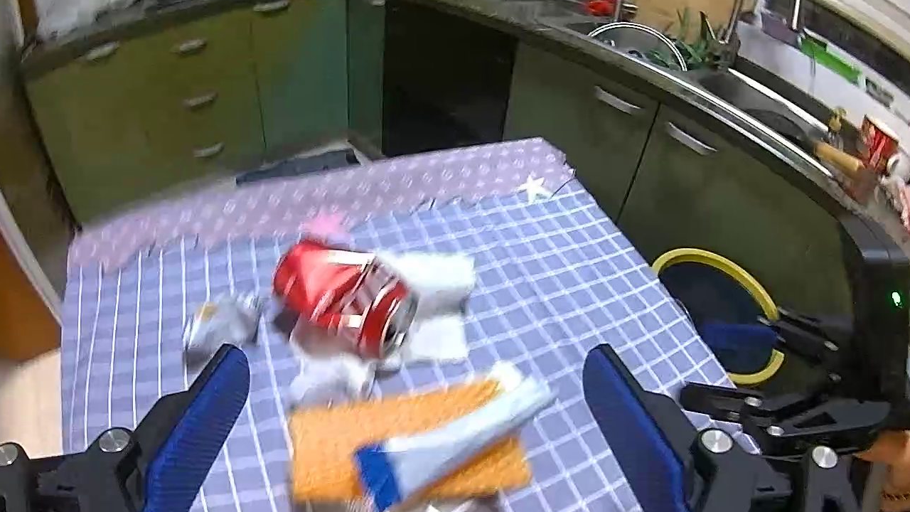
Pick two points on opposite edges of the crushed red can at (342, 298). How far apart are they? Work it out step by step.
Real size ≈ 7.3 cm
Edges: (324, 329), (370, 253)
Size in the image = √((370 − 324)² + (329 − 253)²) = 89 px
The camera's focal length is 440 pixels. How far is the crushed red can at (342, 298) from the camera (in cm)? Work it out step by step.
Depth = focal length × real size ÷ size in the image = 440 × 7.3 ÷ 89 = 36.1 cm
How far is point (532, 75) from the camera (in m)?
1.008
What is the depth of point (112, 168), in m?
1.366
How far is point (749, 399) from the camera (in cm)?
17.9
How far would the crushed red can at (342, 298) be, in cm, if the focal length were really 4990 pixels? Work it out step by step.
Depth = focal length × real size ÷ size in the image = 4990 × 7.3 ÷ 89 = 409.3 cm
